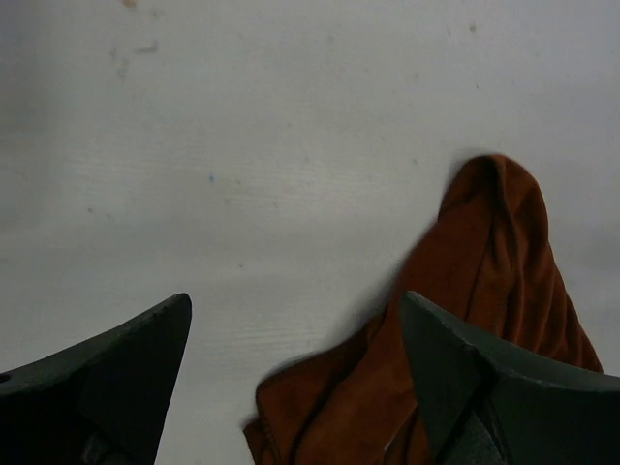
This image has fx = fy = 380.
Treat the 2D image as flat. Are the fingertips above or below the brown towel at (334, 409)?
The fingertips appear above the brown towel at (334, 409) in the 2D image.
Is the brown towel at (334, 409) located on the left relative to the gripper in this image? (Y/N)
N
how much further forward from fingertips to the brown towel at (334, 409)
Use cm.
0.5 centimeters or so.
